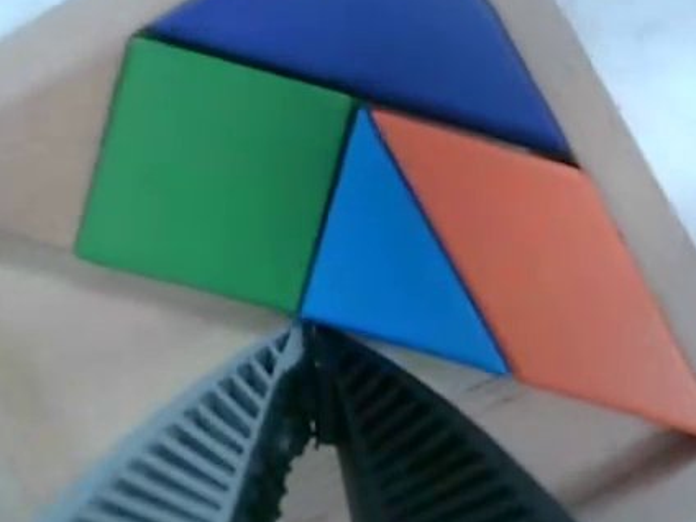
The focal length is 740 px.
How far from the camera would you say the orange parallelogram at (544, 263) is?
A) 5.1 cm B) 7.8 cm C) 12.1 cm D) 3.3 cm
C)
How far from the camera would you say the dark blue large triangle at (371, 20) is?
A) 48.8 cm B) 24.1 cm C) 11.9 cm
C)
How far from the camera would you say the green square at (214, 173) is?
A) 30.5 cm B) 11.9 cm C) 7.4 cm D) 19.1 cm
B)
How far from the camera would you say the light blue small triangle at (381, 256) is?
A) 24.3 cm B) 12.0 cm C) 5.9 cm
B)
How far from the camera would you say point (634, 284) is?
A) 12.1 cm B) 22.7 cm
A)
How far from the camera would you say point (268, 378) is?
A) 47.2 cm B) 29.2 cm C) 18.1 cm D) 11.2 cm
D)
